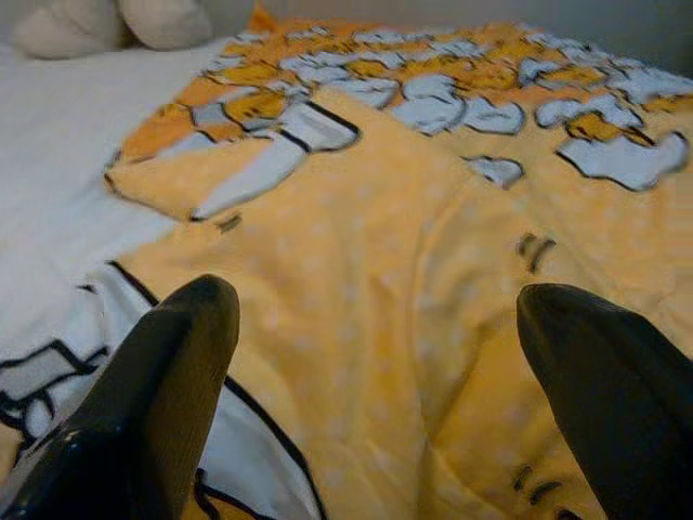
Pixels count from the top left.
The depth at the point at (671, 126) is 49.6 cm.
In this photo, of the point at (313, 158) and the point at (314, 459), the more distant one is the point at (313, 158).
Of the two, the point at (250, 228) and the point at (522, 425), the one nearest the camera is the point at (522, 425).
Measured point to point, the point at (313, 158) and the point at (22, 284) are 24.8 cm apart.
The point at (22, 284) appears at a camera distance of 34.6 cm.
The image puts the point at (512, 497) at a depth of 23.7 cm.
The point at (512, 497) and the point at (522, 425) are 4.3 cm apart.
